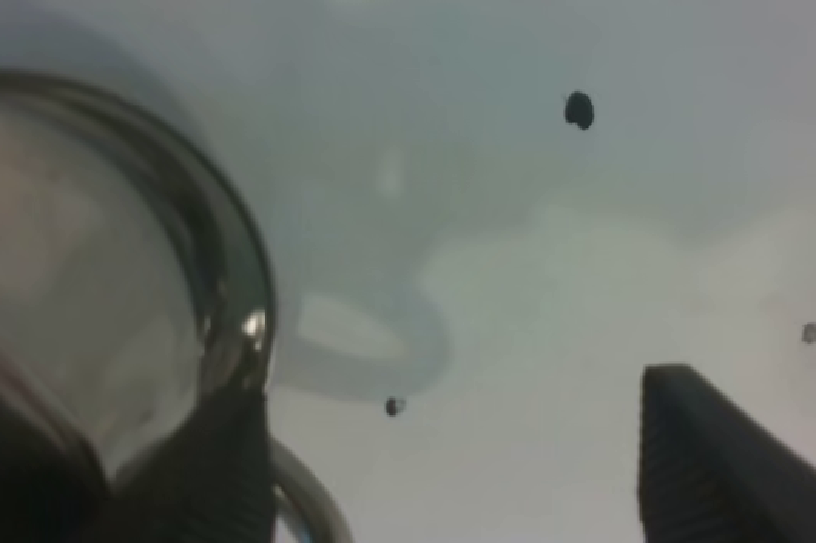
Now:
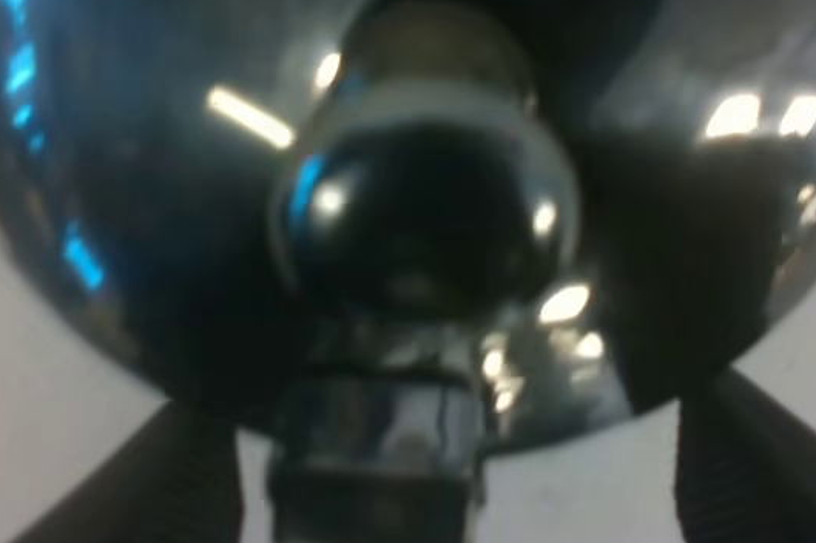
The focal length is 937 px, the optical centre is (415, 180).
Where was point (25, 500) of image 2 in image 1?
out of view
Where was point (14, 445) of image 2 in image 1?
out of view
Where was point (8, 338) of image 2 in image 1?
out of view
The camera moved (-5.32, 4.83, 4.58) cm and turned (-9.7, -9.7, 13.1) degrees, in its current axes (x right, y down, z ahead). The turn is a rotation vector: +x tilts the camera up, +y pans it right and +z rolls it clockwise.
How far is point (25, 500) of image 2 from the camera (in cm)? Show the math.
Same point in image 1: out of view, so can't triangulate
Estimated depth ≈ 19.8 cm
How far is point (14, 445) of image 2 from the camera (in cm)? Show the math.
Same point in image 1: out of view, so can't triangulate
Estimated depth ≈ 19.3 cm
